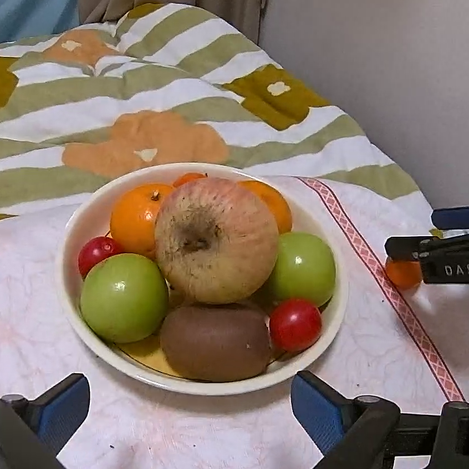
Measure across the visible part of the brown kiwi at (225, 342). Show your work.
Real span ≈ 6.5 cm
Edge pixels: (159, 342), (271, 343)
Span in the image = √((271 - 159)² + (343 - 342)²) = 112 px
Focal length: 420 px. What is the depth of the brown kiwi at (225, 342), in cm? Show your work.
Distance = focal length × real span / span in the image = 420 × 6.5 / 112 = 24.4 cm
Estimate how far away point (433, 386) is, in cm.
26.2
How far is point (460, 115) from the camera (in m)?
0.700
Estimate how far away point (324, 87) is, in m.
1.089
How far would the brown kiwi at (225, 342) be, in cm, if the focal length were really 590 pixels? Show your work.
Distance = focal length × real span / span in the image = 590 × 6.5 / 112 = 34.2 cm
